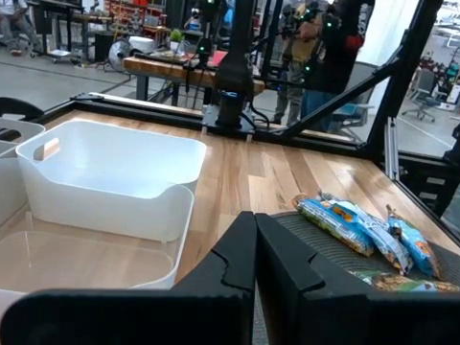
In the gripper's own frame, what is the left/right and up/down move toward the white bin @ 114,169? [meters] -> 0.18 meters to the left, 0.09 meters down
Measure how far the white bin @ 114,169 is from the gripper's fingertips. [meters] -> 0.39 meters
